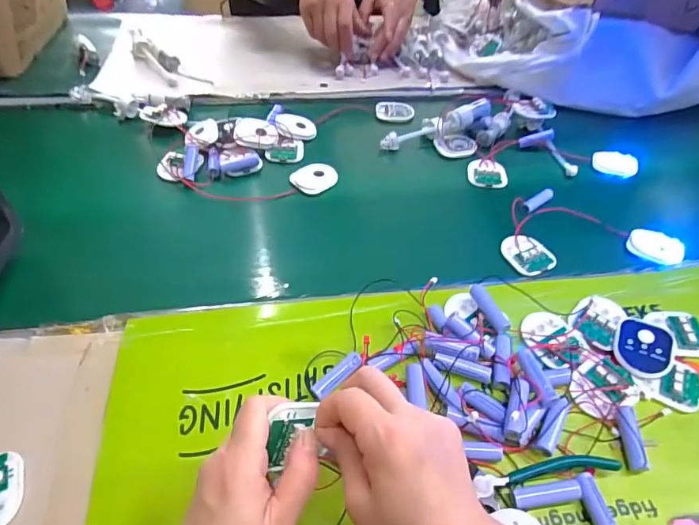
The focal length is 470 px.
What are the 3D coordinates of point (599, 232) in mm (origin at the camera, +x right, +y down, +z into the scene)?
(299, -36, 561)

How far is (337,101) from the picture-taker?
77.6 cm

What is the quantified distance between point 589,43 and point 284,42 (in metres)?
0.575

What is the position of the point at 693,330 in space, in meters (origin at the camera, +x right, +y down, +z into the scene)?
(0.318, 0.063, 0.429)

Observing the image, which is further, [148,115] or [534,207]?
[148,115]

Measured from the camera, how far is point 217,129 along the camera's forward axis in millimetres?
674

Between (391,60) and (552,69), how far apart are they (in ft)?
0.898

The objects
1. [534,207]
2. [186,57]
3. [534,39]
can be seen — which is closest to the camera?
[534,207]

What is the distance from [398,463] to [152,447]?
0.735ft

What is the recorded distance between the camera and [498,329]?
1.387 feet

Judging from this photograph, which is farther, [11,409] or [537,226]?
[537,226]

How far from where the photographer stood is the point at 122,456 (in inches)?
14.06

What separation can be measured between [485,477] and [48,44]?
1004mm

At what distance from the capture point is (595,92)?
75.6 cm

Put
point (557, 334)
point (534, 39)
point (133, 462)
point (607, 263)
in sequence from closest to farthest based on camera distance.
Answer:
point (133, 462) → point (557, 334) → point (607, 263) → point (534, 39)

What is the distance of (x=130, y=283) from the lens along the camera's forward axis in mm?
618

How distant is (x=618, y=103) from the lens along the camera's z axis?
0.759m

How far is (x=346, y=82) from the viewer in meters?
0.808

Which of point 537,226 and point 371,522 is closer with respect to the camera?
point 371,522

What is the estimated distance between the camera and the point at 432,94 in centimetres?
79.9

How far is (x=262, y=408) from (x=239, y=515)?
57 mm

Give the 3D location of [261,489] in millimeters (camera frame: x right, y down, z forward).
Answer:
(-48, 124, 256)
